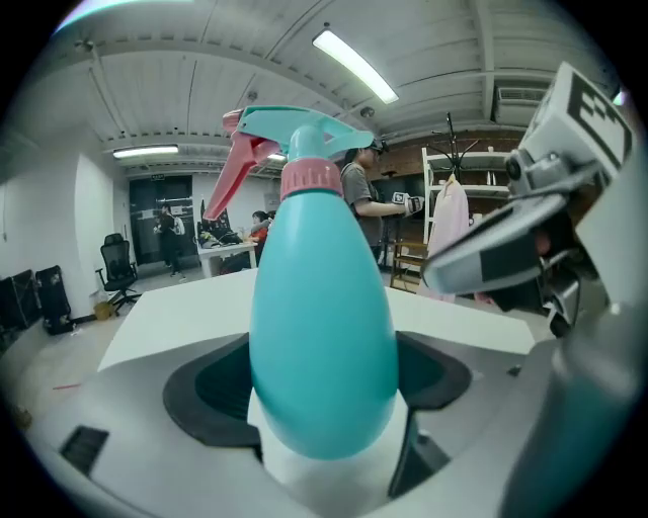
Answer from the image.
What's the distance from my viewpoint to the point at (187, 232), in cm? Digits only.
361.7
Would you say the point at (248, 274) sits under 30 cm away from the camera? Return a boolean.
False
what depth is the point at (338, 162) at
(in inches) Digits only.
140.2
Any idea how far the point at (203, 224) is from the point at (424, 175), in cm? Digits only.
293.7
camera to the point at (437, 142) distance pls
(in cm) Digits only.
188.2
